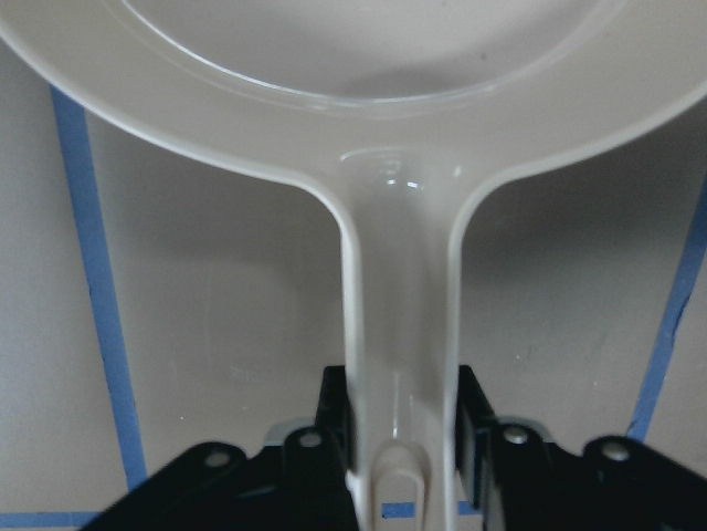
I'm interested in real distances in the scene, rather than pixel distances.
- distance between the point at <620, 118> and the point at <11, 365>: 24 centimeters.
- the point at <674, 499> / the point at <306, 502> distance: 6 centimeters.
- depth order the point at <11, 365> vs the point at <306, 502> - farther: The point at <11, 365>.
- the point at <620, 118> camera distance: 14 centimeters.
- the point at <674, 499> depth (from camera): 9 centimeters.
- relative depth the point at <261, 336> wrt the point at <296, 142>: 5 centimeters.
- the point at <261, 336> → the point at <296, 142> length: 9 centimeters.
